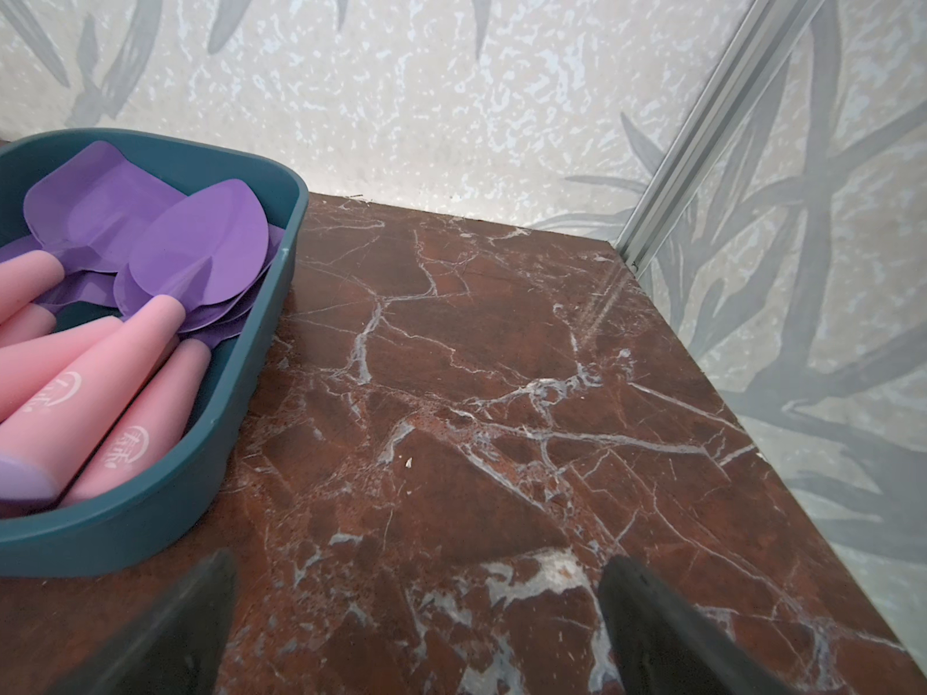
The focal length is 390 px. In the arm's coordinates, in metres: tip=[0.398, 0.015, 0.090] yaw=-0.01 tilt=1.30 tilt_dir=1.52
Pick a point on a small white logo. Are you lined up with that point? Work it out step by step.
Small white logo: at (63, 387)
Where the gripper would land if lowered straight down: (383, 659)
Offset right in the image ~ -0.127 m
Offset up in the image ~ 0.058 m
Image right, in the arm's axes = (cos(yaw), sin(yaw)) = (cos(-0.01), sin(-0.01)) = (1.000, -0.010)
Image up, in the arm's axes = (-sin(yaw), cos(yaw)) = (0.010, 1.000)
Move = offset right * image right + offset up * image up = -0.127 * (1.000, -0.010) + 0.058 * (0.010, 1.000) = (-0.126, 0.059) m
New position = tip + move = (0.398, 0.015) + (-0.126, 0.059) = (0.272, 0.074) m
Length of the move = sqrt((-0.126)**2 + 0.059**2) = 0.139 m
Lined up (within 0.02 m)? 0.139 >= 0.02, so no
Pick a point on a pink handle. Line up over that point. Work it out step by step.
Pink handle: at (28, 459)
Where the gripper would land if lowered straight down: (383, 659)
Offset right in the image ~ -0.118 m
Offset up in the image ~ 0.030 m
Image right, in the arm's axes = (cos(yaw), sin(yaw)) = (cos(-0.01), sin(-0.01)) = (1.000, -0.010)
Image up, in the arm's axes = (-sin(yaw), cos(yaw)) = (0.010, 1.000)
Move = offset right * image right + offset up * image up = -0.118 * (1.000, -0.010) + 0.030 * (0.010, 1.000) = (-0.118, 0.031) m
New position = tip + move = (0.398, 0.015) + (-0.118, 0.031) = (0.280, 0.046) m
Length of the move = sqrt((-0.118)**2 + 0.031**2) = 0.122 m
Lined up before moving (within 0.02 m)? 0.122 >= 0.02, so no
